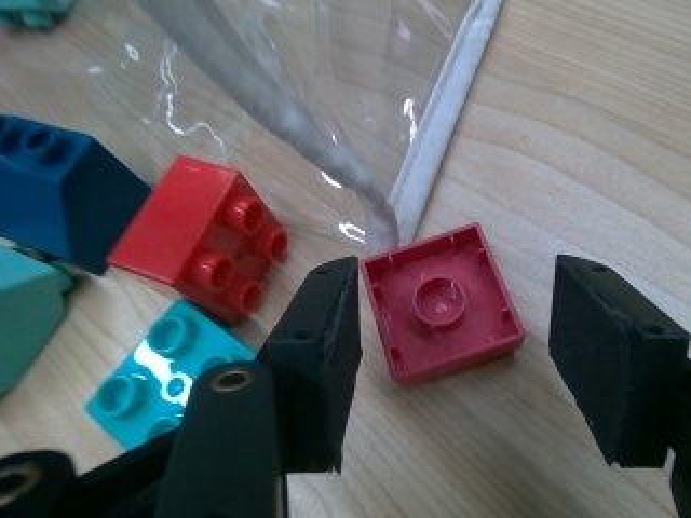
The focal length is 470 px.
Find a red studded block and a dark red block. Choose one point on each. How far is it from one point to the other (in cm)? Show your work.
Red studded block: pixel (204, 234), depth ~ 10.7 cm
Dark red block: pixel (443, 301), depth ~ 11.5 cm
Offset across the image ~ 5.8 cm
Depth offset = 11.5 - 10.7 = 0.8 cm
Straight-line distance = sqrt(offset across the image**2 + depth offset**2) = sqrt(5.8**2 + 0.8**2) = 5.9 cm
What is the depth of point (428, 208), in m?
0.137
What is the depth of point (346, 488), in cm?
10.9
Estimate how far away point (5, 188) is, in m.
0.128
